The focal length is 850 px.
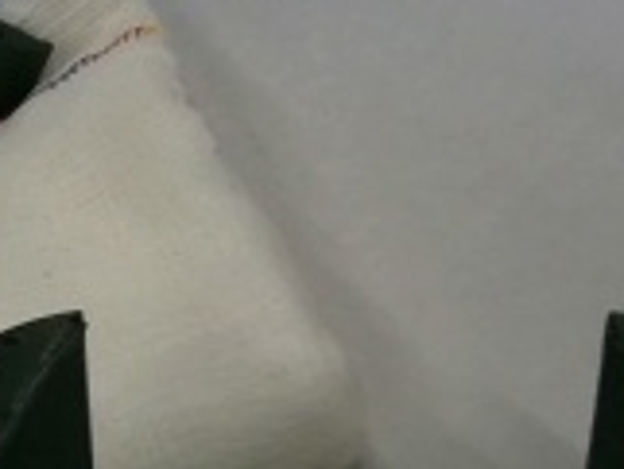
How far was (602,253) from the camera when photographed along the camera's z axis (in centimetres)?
14.3

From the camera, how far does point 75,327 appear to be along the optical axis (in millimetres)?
92

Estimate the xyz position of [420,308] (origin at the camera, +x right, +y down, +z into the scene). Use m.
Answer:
(0.018, 0.013, 0.143)

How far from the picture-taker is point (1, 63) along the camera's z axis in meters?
0.17

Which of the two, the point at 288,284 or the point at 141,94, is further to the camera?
the point at 141,94

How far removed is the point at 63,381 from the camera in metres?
0.09

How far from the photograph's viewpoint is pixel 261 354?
0.389 ft

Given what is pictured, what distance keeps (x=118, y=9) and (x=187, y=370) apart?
91mm

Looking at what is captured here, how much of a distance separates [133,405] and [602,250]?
3.18 inches

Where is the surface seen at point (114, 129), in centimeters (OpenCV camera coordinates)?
(-3.6, -1.9, 15.4)

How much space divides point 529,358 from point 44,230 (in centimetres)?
8.4

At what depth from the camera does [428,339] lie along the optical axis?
0.14m

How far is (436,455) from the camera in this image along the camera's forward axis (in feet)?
0.41

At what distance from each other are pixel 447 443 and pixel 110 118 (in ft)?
0.27

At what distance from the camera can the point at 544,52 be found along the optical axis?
0.17 metres

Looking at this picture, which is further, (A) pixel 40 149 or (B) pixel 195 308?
(A) pixel 40 149

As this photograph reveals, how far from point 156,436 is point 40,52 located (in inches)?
3.67

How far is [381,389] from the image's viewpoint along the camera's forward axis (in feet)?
0.44

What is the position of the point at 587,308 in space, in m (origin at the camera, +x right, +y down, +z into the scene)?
(0.044, 0.012, 0.137)

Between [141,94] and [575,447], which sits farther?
[141,94]

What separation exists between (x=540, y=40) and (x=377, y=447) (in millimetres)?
93
